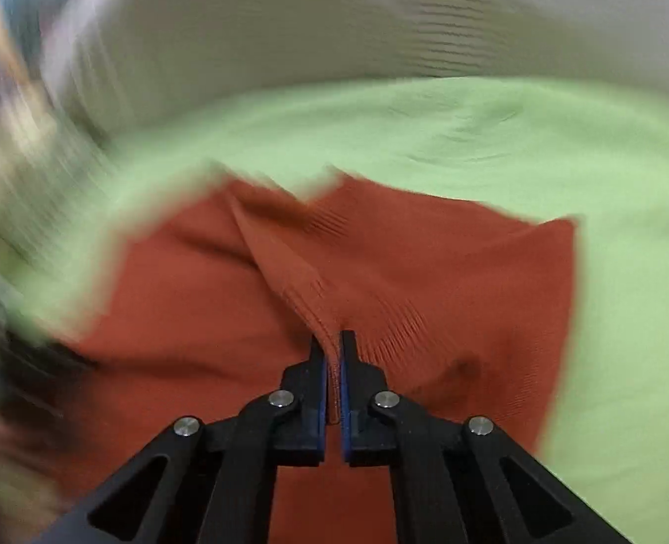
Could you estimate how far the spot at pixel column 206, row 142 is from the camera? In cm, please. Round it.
36
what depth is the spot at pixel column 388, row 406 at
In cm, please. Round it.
7
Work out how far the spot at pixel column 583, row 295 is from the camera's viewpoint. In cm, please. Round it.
13
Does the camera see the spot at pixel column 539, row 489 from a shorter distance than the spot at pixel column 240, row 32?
yes
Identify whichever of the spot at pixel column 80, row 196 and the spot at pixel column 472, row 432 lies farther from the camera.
spot at pixel column 80, row 196
